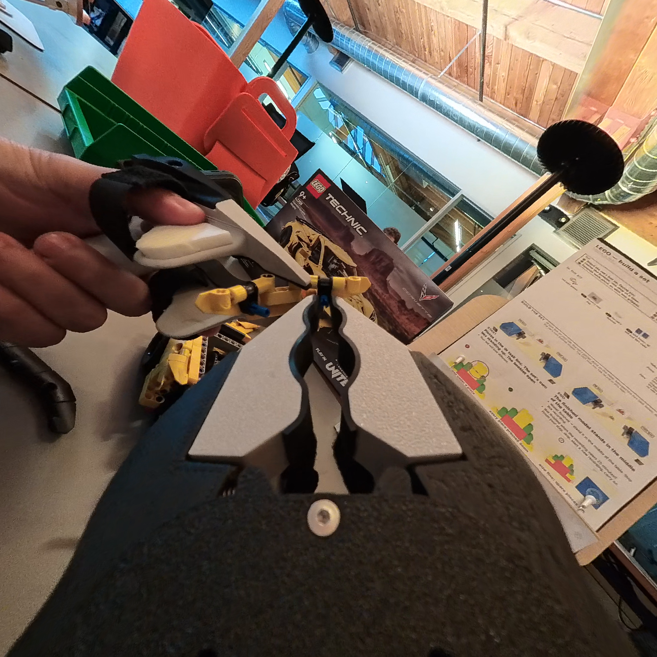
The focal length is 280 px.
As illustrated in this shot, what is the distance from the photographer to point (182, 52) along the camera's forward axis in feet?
1.939

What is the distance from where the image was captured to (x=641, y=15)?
1533 millimetres

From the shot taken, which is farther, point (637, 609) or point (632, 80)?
point (632, 80)

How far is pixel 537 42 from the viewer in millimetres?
2408

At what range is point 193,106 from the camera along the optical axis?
1.896 feet

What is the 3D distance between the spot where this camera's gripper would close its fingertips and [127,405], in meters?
0.185

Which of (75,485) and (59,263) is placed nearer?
(59,263)

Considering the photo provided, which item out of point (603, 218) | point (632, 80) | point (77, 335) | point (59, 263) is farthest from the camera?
point (603, 218)

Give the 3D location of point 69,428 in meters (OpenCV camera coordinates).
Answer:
(-0.162, 0.062, 0.173)

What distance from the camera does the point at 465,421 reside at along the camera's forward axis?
7.2 cm

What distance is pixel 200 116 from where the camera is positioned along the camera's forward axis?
0.588 metres

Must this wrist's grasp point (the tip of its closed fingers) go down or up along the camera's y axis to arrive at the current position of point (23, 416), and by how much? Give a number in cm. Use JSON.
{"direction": "down", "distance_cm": 6.8}

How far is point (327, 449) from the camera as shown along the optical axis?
1.230 ft

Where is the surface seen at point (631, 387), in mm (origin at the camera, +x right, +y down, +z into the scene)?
(440, 86, 400)

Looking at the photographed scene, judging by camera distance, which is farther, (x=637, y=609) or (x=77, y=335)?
(x=637, y=609)

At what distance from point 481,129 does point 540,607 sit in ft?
12.839

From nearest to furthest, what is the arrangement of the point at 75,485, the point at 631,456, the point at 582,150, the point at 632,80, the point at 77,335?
the point at 75,485 → the point at 77,335 → the point at 631,456 → the point at 582,150 → the point at 632,80

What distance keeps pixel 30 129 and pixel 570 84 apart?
423.9cm

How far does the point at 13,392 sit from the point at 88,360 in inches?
1.97

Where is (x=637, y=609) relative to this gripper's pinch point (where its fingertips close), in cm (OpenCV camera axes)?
(139.8, 128.7, 109.3)

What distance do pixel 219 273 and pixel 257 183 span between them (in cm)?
70.3

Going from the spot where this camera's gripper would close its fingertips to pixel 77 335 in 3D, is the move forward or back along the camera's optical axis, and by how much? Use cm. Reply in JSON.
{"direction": "forward", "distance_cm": 7.3}

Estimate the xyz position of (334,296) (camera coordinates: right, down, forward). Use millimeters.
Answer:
(3, -16, 137)

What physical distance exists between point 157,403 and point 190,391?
0.559ft

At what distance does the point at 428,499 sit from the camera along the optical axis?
0.172ft

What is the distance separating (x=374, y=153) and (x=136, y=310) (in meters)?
5.436

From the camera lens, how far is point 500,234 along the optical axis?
93.07 inches
